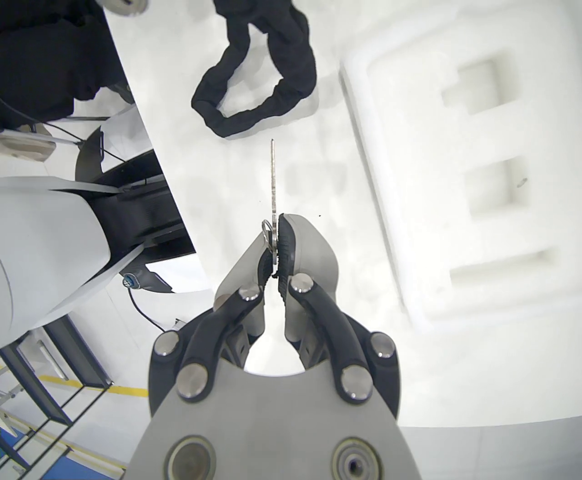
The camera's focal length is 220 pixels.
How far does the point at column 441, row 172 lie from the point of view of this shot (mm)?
193 mm

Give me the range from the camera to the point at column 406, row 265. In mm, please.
227 mm

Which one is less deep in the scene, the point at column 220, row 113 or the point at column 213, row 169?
the point at column 220, row 113

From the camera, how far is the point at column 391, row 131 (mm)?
191 mm

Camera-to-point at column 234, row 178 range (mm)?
291 mm

